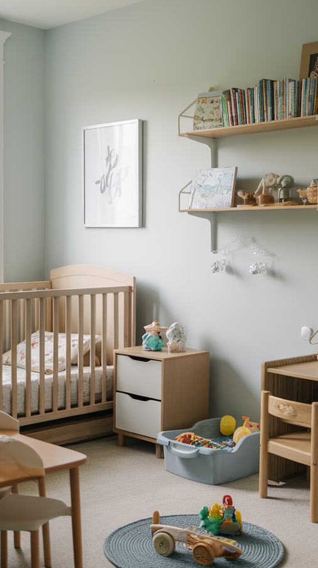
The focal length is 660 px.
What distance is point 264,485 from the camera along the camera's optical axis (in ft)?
9.45

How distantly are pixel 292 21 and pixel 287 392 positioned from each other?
1823 millimetres

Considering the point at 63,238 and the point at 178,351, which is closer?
the point at 178,351

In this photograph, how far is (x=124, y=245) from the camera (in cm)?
423

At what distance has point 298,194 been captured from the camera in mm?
3270

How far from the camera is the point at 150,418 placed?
350 cm

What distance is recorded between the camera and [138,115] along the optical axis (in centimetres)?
409

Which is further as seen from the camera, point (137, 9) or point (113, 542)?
point (137, 9)

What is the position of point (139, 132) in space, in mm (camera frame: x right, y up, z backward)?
(-121, 916, -4037)

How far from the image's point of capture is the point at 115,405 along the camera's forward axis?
12.2 ft

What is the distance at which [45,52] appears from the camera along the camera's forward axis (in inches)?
186

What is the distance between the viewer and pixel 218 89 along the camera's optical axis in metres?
3.65

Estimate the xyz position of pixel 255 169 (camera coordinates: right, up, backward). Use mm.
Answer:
(509, 603, -3487)

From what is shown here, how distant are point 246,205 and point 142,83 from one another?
4.05 ft

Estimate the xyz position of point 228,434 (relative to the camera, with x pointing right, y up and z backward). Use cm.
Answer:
(37, -79, -351)

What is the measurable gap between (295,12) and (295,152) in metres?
0.68

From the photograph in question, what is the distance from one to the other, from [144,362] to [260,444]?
0.82 metres

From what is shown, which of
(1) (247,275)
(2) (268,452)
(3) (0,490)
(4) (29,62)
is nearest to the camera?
(3) (0,490)

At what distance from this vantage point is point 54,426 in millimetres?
3618

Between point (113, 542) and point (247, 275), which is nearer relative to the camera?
point (113, 542)

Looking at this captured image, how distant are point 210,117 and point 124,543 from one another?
6.99 ft

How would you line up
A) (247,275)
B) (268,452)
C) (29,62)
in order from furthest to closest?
1. (29,62)
2. (247,275)
3. (268,452)

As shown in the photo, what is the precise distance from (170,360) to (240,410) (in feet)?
1.69
